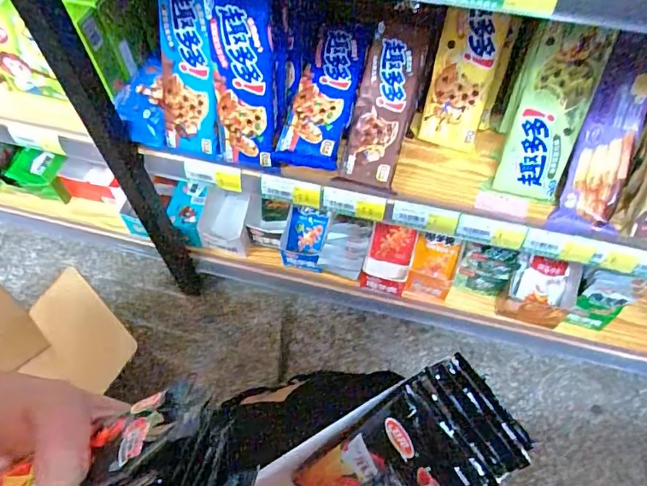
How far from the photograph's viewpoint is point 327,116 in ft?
1.90

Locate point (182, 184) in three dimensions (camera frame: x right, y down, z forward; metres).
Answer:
(-0.252, -0.104, 0.875)

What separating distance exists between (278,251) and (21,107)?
1.440ft

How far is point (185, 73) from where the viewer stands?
0.56m

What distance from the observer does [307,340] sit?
914 millimetres

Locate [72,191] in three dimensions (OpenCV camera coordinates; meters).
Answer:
(-0.465, -0.096, 0.907)

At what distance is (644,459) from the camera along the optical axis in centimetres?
80.4

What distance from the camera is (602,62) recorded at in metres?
0.52

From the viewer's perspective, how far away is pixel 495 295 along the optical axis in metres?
0.80

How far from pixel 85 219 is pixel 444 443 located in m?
0.83

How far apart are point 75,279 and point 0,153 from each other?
0.30 meters

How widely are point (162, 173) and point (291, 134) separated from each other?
20.1 centimetres

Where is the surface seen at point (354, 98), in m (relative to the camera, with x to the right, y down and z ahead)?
(0.037, -0.174, 0.593)

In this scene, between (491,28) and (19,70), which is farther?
(19,70)

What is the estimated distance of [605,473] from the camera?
31.06 inches

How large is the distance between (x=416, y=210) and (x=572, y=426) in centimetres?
51.7

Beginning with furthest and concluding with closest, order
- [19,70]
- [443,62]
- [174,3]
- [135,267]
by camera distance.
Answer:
[135,267]
[19,70]
[443,62]
[174,3]

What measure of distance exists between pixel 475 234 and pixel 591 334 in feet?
1.19

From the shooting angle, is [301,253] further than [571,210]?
Yes

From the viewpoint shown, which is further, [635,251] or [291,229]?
[291,229]

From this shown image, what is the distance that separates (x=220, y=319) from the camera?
0.95 meters

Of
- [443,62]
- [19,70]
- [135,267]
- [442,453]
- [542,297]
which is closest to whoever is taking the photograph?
[442,453]

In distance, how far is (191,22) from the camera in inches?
21.16
